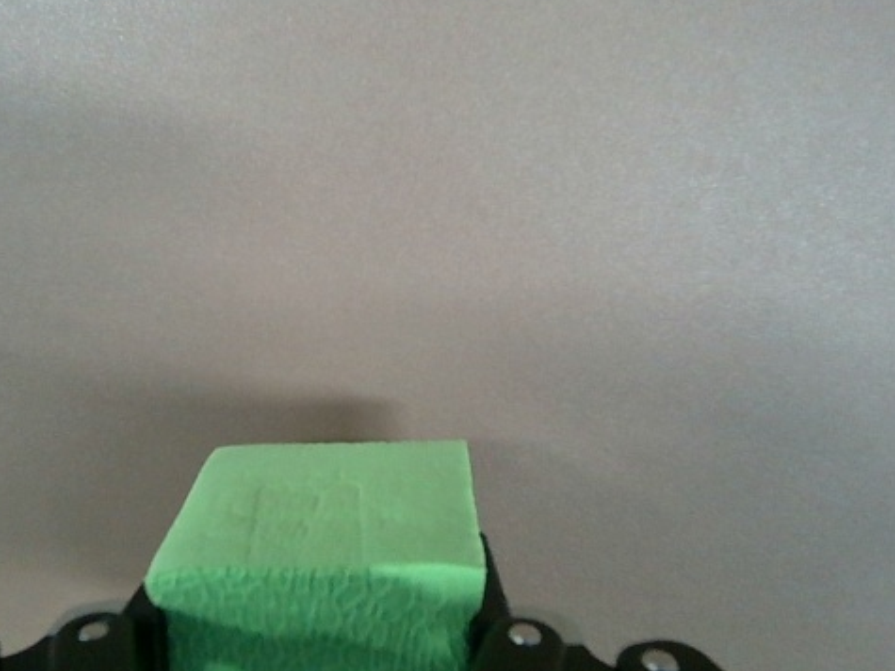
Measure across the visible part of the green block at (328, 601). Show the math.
Real size ≈ 5.4 cm
Edge pixels: (161, 605), (481, 599)
Apparent size = √((481 - 161)² + (605 - 599)²) = 320 px
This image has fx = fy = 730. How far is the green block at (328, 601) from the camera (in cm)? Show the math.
Depth = focal length × real size / apparent size = 730 × 5.4 / 320 = 12.3 cm
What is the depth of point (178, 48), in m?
0.19
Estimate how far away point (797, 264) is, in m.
0.20
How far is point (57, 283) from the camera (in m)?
0.20
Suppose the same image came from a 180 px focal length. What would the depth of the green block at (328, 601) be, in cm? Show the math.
Depth = focal length × real size / apparent size = 180 × 5.4 / 320 = 3.0 cm
